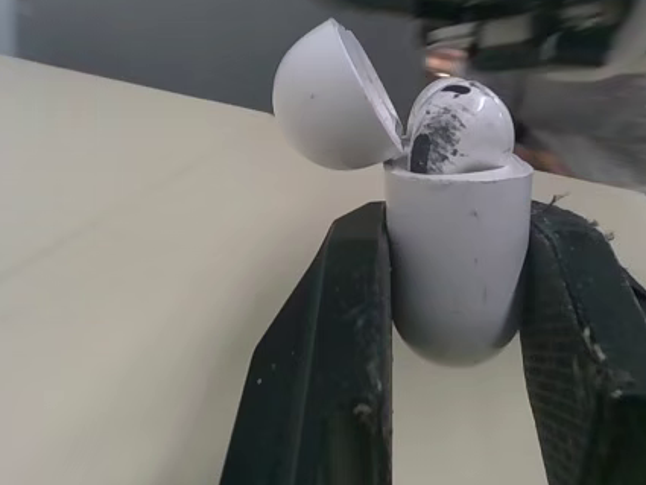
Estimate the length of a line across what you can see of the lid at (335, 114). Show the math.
Physical size ~ 1.9 cm
Edges: (297, 41), (363, 167)
Size in the image = sqrt((363 - 297)**2 + (167 - 41)**2) = 142 px
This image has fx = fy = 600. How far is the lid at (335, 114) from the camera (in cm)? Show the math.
Distance from the camera = focal length * physical size / size in the image = 600 * 1.9 / 142 = 8.0 cm
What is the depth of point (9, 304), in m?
0.26
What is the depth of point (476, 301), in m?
0.08
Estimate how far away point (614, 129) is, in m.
0.91
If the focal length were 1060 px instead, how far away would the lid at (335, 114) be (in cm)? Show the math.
Distance from the camera = focal length * physical size / size in the image = 1060 * 1.9 / 142 = 14.2 cm
